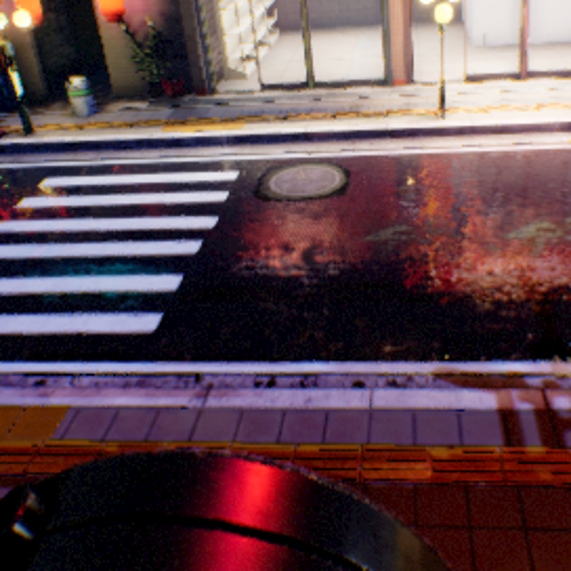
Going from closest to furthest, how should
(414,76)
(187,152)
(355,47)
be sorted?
1. (187,152)
2. (414,76)
3. (355,47)

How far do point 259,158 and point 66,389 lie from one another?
567 centimetres

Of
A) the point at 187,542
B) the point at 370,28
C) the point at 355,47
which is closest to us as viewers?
the point at 187,542

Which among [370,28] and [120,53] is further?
[370,28]

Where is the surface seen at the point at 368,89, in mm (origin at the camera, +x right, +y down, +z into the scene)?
(1659, -3926, 12760)

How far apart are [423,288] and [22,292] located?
4.58 metres

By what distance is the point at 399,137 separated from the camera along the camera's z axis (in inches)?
427

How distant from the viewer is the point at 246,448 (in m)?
5.36

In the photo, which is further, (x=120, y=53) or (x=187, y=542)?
(x=120, y=53)

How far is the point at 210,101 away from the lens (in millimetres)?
12973

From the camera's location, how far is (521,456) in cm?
494

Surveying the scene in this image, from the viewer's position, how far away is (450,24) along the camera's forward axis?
1706cm

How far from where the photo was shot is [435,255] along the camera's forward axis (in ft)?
25.4

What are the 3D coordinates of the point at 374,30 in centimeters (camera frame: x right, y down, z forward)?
(244, -697, 1725)

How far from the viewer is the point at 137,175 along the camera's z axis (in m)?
10.8

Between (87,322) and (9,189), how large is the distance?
14.6 feet

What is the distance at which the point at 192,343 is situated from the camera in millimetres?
6899

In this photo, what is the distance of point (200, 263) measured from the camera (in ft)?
26.9

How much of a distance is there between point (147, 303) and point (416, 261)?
9.94 feet

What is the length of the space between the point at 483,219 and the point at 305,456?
14.4 feet

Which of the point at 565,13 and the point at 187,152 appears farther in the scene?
the point at 565,13

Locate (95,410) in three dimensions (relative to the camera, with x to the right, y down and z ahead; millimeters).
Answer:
(-1543, 970, 5939)

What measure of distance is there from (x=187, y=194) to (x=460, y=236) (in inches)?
162
